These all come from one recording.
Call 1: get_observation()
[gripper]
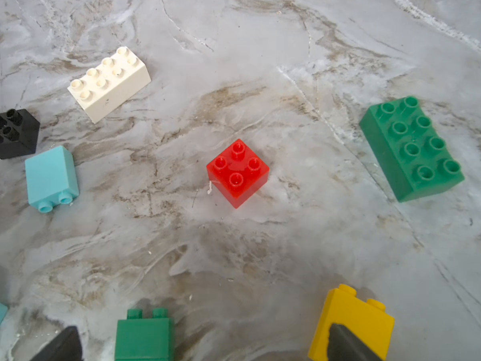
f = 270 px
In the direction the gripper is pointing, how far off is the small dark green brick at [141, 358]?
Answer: 3.3 cm
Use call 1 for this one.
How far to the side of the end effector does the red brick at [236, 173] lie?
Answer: right 1.9 cm
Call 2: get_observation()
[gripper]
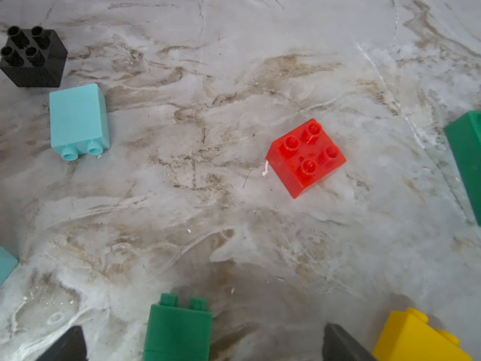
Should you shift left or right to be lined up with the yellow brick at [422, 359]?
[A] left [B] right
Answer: B
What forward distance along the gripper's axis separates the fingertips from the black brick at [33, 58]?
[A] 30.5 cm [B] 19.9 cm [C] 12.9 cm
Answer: C
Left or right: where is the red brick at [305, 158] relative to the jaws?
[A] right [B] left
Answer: A
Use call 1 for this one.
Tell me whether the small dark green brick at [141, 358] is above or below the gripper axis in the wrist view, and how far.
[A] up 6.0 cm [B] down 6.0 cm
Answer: B
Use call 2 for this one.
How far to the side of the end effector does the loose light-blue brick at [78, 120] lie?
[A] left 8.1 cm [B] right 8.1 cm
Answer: A
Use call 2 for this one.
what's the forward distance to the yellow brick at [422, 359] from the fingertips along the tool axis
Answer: 1.8 cm
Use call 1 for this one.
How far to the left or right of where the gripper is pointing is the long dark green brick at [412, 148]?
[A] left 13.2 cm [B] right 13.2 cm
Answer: B
